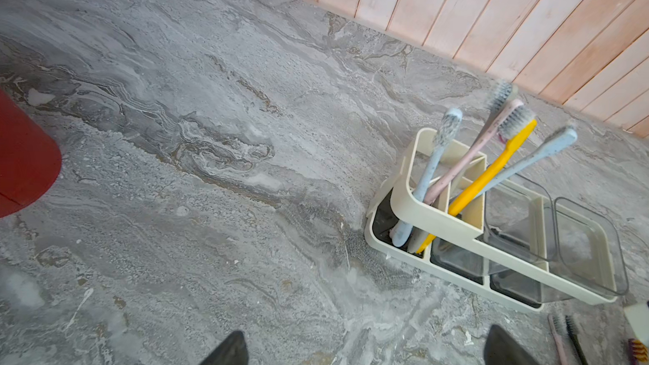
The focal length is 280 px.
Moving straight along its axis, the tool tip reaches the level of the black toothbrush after 6.9 inches.
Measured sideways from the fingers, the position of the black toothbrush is 10.0 inches to the right.
